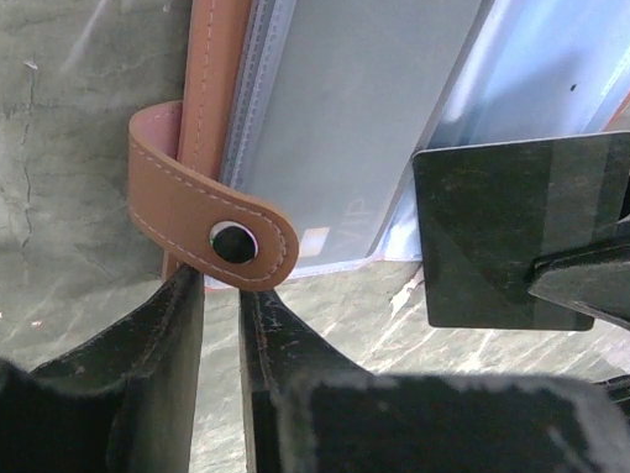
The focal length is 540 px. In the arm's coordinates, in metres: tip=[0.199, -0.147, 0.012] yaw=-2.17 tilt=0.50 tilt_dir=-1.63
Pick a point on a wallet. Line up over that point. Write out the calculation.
Wallet: at (179, 201)
Going straight down, the gripper lands at: (210, 253)
Offset right in the picture ≈ -0.017 m
Offset up in the picture ≈ 0.042 m
Picture right, in the arm's axes = (cos(yaw), sin(yaw)) = (cos(-2.17), sin(-2.17)) = (-0.564, -0.826)
Picture up, in the arm's axes = (-sin(yaw), cos(yaw)) = (0.826, -0.564)
Move = offset right * picture right + offset up * picture up = -0.017 * (-0.564, -0.826) + 0.042 * (0.826, -0.564) = (0.044, -0.010) m
Target = tip + move = (0.199, -0.147) + (0.044, -0.010) = (0.243, -0.157) m
Length of the move = sqrt(0.044^2 + (-0.010)^2) = 0.045 m
Lined up to begin with (within 0.02 m)? 0.045 >= 0.02, so no
